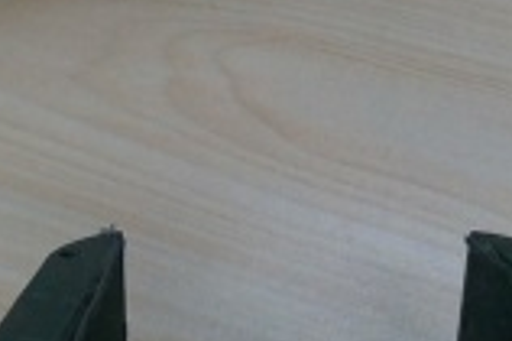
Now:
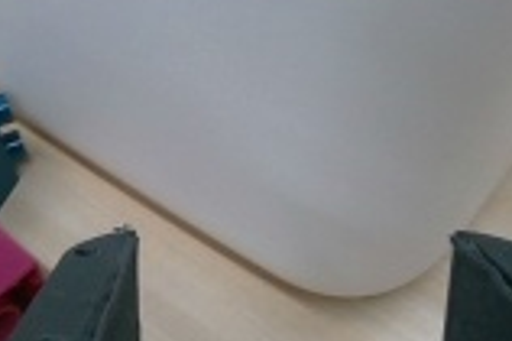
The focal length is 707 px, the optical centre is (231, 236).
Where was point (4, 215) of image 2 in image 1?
out of view
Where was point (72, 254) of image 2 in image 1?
on the gripper
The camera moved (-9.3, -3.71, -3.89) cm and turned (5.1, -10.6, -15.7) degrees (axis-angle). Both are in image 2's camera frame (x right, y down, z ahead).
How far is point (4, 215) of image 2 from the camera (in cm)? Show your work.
In image 1: out of view, so can't triangulate
Estimated depth ≈ 22.0 cm
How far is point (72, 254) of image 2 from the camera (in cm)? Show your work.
In image 1: it moves with the camera, so can't triangulate
Estimated depth ≈ 9.4 cm
